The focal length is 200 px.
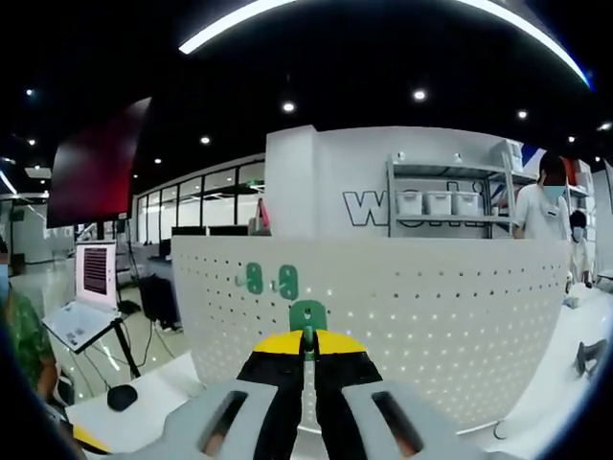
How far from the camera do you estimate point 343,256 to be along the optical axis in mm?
222

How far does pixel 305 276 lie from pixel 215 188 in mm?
4385

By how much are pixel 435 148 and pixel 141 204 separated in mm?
7434

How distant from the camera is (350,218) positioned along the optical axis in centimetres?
262.0

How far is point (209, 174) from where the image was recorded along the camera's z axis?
404.1cm

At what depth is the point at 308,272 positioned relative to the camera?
237mm

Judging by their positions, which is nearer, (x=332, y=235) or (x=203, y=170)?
(x=332, y=235)

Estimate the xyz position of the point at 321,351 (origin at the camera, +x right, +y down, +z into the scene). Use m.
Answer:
(0.005, 0.053, 0.085)

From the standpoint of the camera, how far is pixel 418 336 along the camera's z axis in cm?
19.5

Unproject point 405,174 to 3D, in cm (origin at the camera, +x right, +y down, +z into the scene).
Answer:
(114.8, -75.0, 215.3)

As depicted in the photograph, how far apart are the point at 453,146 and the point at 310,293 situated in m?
3.013

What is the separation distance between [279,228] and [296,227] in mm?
245

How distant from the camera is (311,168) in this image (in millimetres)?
2483

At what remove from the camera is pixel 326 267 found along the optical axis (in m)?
0.230

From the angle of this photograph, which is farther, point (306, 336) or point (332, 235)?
point (332, 235)

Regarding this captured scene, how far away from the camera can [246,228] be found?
11.086ft

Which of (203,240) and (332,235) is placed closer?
(203,240)
